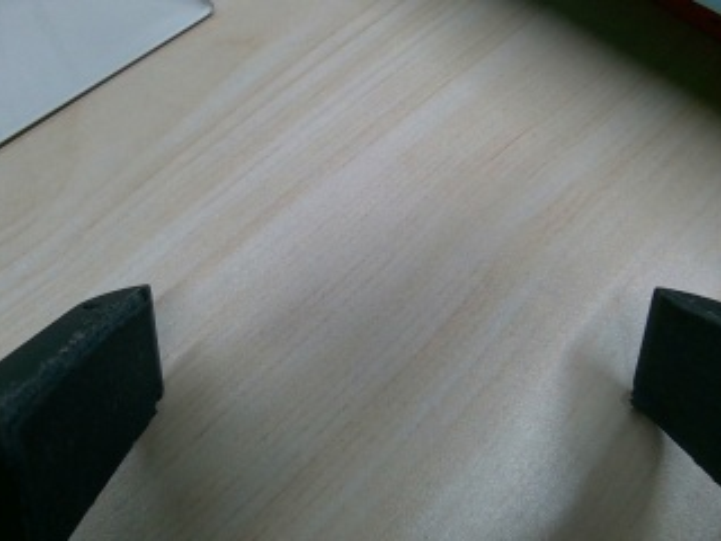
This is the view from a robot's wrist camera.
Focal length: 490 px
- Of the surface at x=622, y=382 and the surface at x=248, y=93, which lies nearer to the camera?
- the surface at x=622, y=382
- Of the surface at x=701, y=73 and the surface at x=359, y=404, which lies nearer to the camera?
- the surface at x=359, y=404
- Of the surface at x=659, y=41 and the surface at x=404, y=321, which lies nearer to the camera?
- the surface at x=404, y=321
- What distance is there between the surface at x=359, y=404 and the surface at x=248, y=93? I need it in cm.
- approx. 8.8 centimeters
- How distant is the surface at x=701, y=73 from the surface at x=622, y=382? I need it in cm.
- approx. 9.7 centimeters
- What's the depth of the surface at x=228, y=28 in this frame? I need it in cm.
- approx. 14.5 centimeters
